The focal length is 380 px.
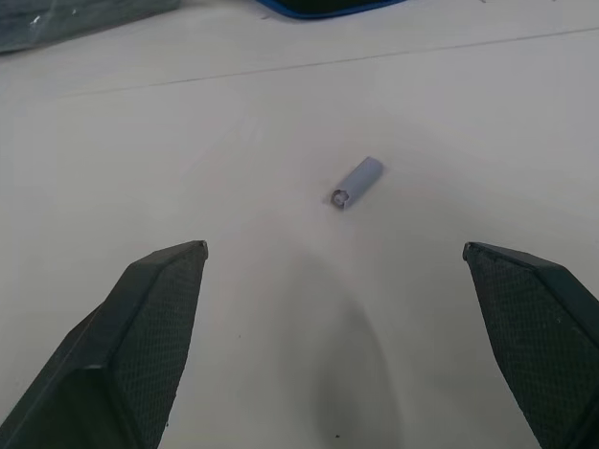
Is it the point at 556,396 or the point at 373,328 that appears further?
the point at 373,328

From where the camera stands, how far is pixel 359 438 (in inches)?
4.46

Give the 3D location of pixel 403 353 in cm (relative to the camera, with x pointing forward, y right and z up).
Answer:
(13.1, 3.6, -4.5)

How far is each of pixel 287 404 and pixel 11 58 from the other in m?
0.394

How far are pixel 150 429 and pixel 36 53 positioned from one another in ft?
1.315

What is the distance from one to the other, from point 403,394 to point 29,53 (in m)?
0.418

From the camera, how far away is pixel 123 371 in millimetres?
59

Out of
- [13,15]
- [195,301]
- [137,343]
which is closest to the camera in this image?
[137,343]

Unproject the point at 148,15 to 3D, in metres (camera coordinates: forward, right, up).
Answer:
(0.377, -0.152, 0.211)

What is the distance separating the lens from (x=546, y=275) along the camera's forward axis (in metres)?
0.072

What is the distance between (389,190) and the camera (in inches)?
7.63

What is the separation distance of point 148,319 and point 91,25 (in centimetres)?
39.1

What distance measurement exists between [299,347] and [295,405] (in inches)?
0.77

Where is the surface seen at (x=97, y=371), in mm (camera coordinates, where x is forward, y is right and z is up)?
(56, -30, -22)

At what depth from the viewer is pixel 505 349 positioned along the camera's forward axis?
0.081 metres

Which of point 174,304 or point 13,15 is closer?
point 174,304

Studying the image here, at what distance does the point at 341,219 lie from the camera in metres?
0.180

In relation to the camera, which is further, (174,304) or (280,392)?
(280,392)

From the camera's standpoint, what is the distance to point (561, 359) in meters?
0.065

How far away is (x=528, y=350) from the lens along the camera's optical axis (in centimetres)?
7.3

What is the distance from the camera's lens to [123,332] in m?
0.060

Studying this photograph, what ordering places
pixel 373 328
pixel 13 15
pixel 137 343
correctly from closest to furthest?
1. pixel 137 343
2. pixel 373 328
3. pixel 13 15

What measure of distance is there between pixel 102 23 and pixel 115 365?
0.402 metres
